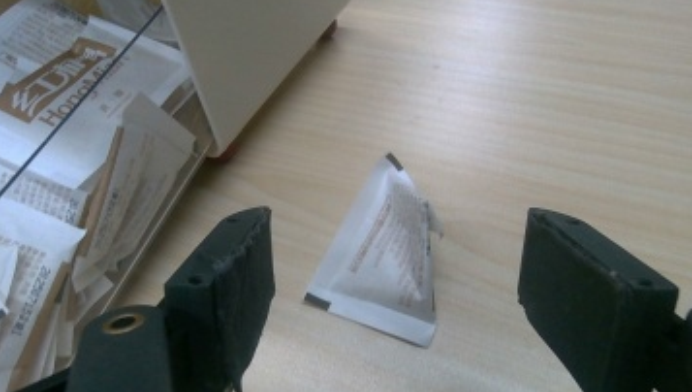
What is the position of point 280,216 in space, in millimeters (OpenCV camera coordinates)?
(-28, 9, 184)

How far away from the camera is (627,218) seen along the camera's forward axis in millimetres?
172

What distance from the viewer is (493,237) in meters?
0.170

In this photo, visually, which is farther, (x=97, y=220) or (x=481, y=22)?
(x=481, y=22)

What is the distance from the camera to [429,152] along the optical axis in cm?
20.4

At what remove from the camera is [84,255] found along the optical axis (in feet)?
0.437

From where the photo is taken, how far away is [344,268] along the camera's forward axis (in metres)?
0.162

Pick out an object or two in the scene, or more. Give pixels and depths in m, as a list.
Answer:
- white sachet (380, 255): 0.159 m

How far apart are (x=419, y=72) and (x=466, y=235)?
0.117 meters

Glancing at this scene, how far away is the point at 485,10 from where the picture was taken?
0.956 ft

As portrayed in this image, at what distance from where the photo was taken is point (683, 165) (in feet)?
0.618

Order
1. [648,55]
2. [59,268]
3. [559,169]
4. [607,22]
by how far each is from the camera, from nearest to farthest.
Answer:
[59,268] < [559,169] < [648,55] < [607,22]

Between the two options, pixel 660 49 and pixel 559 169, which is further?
pixel 660 49

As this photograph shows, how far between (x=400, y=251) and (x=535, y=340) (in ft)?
0.183

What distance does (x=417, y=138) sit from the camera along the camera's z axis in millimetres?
211

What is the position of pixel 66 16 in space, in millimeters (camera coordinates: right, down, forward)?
(-115, -74, 178)

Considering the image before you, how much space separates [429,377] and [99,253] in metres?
0.115

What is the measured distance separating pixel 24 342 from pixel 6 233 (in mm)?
34
